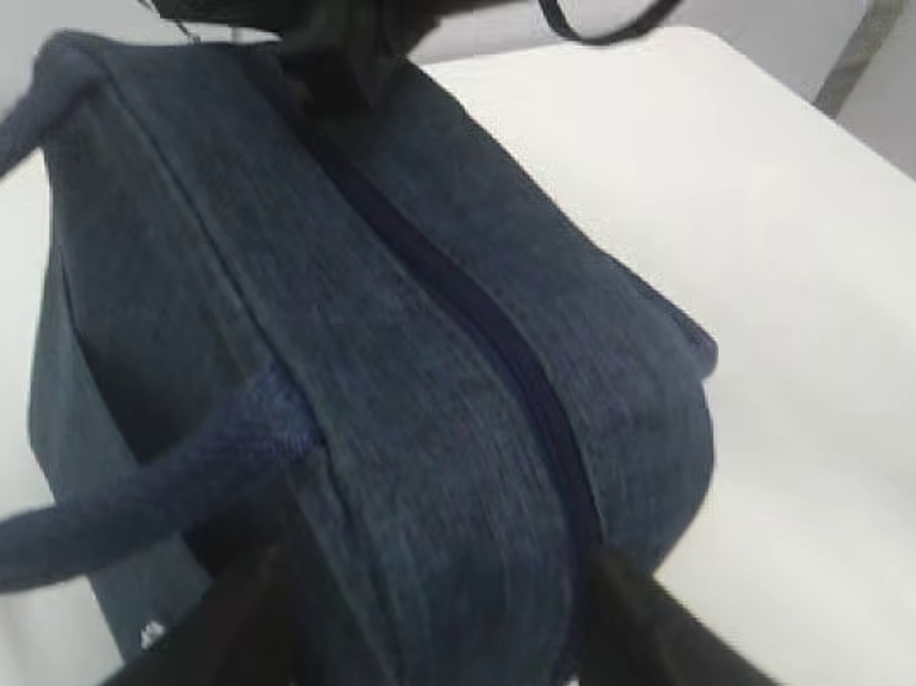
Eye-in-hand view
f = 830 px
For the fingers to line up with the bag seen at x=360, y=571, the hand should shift 1.2 centimetres to the left.
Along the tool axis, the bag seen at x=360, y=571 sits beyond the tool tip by 1.6 centimetres.
